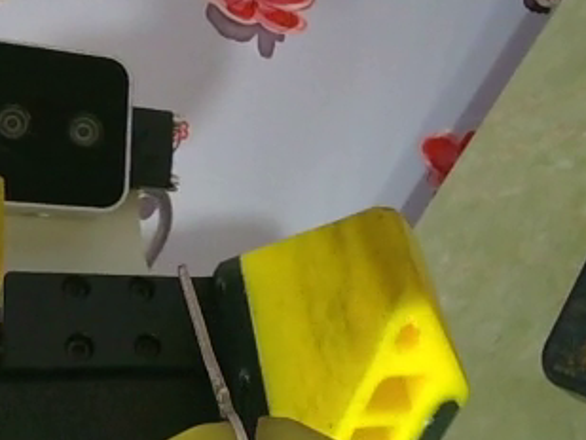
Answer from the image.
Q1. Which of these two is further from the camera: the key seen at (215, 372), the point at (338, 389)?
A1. key seen at (215, 372)

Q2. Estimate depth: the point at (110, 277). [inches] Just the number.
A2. 6.9

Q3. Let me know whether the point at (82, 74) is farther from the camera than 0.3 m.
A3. no

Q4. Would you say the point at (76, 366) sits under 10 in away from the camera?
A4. yes

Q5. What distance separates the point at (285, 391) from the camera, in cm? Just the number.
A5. 14.6

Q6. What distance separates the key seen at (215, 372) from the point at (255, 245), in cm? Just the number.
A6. 52.1

